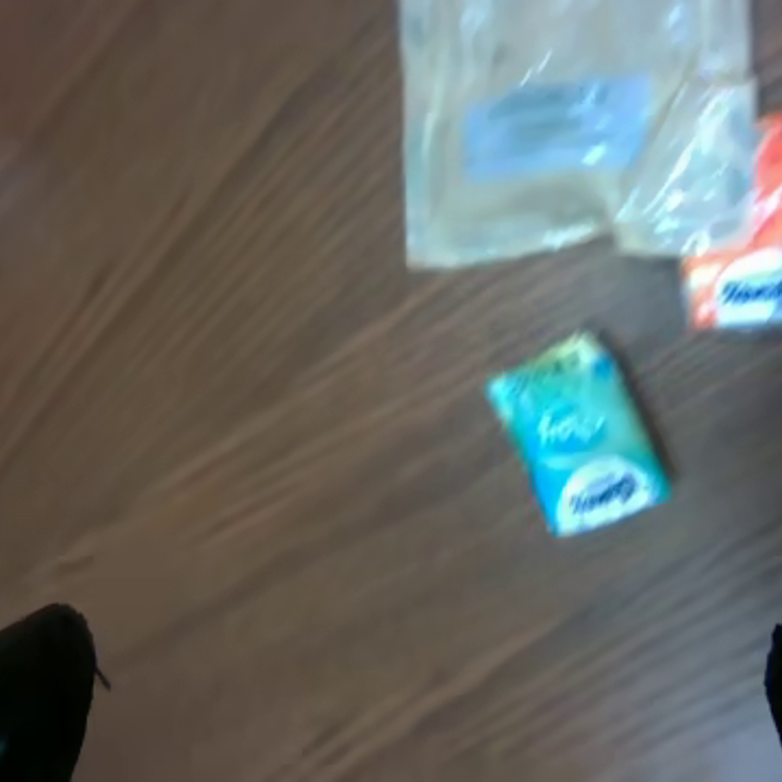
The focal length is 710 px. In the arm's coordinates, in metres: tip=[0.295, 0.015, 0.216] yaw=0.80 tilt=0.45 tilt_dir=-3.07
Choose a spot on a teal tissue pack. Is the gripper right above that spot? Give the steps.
Teal tissue pack: pixel (563, 402)
Spot straight below the gripper: (606, 417)
Offset right in the image ≈ -0.017 m
Offset up in the image ≈ 0.004 m
Image right, in the arm's axes = (cos(yaw), sin(yaw)) = (cos(0.80), sin(0.80)) = (0.697, 0.717)
Image up, in the arm's axes = (-sin(yaw), cos(yaw)) = (-0.717, 0.697)
Move = offset right * image right + offset up * image up = -0.017 * (0.697, 0.717) + 0.004 * (-0.717, 0.697) = (-0.015, -0.009) m
New position = tip + move = (0.295, 0.015) + (-0.015, -0.009) = (0.280, 0.006) m
Length of the move = sqrt((-0.015)^2 + (-0.009)^2) = 0.017 m
Lined up (within 0.02 m)? 0.017 < 0.02, so yes
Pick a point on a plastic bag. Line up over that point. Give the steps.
Plastic bag: pixel (578, 142)
Spot straight below the gripper: (606, 417)
Offset right in the image ≈ -0.014 m
Offset up in the image ≈ 0.105 m
Image right, in the arm's axes = (cos(yaw), sin(yaw)) = (cos(0.80), sin(0.80)) = (0.697, 0.717)
Image up, in the arm's axes = (-sin(yaw), cos(yaw)) = (-0.717, 0.697)
Move = offset right * image right + offset up * image up = -0.014 * (0.697, 0.717) + 0.105 * (-0.717, 0.697) = (-0.085, 0.063) m
New position = tip + move = (0.295, 0.015) + (-0.085, 0.063) = (0.210, 0.078) m
Length of the move = sqrt((-0.085)^2 + 0.063^2) = 0.106 m
Lined up before moving (within 0.02 m)? 0.106 >= 0.02, so no
